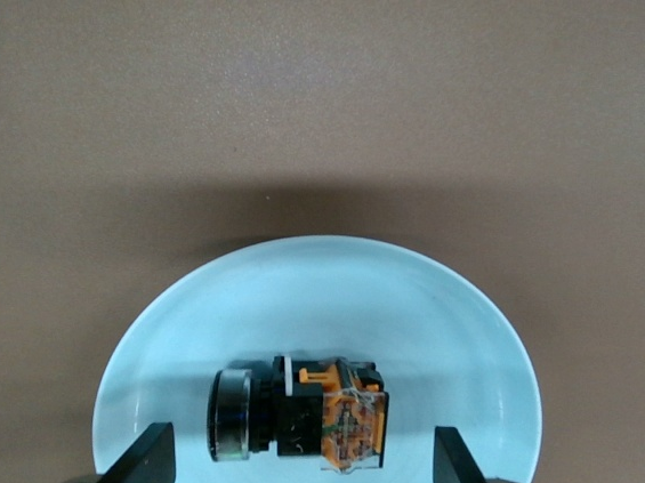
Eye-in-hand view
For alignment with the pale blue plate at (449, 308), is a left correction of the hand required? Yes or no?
no
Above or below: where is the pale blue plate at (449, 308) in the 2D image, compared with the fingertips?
above
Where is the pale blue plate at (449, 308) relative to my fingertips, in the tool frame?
right by 0.057 m, up by 0.044 m, forward by 0.021 m
